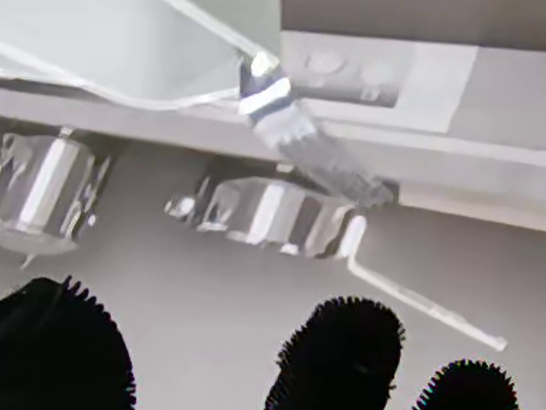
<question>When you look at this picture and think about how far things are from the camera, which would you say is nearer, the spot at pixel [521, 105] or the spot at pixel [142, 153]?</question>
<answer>the spot at pixel [521, 105]</answer>
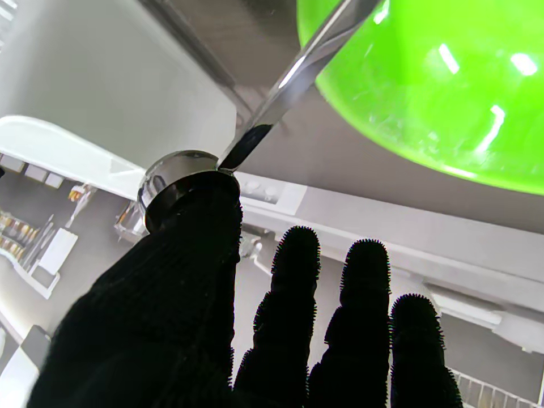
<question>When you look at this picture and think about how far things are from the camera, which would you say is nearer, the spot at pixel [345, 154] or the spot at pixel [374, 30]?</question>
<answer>the spot at pixel [374, 30]</answer>
